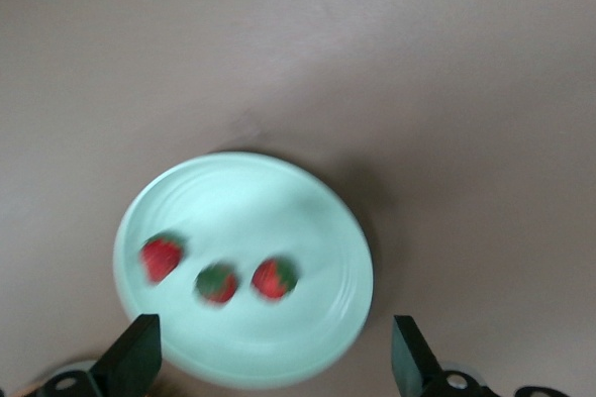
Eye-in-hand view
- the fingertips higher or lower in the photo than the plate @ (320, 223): Lower.
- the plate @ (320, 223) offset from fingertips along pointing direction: 14 cm.
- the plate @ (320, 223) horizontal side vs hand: Right.
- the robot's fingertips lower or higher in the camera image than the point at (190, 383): Higher.
